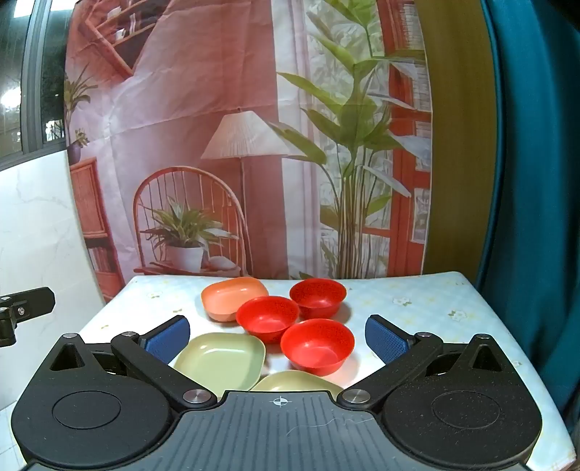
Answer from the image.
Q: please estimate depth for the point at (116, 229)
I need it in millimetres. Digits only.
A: 869
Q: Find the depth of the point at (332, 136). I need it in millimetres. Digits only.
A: 620
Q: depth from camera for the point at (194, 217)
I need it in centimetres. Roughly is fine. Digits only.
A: 79
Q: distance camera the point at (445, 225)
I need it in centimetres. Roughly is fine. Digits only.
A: 67
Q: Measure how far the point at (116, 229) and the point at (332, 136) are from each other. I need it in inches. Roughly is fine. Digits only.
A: 31
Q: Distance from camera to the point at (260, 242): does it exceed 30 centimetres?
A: yes
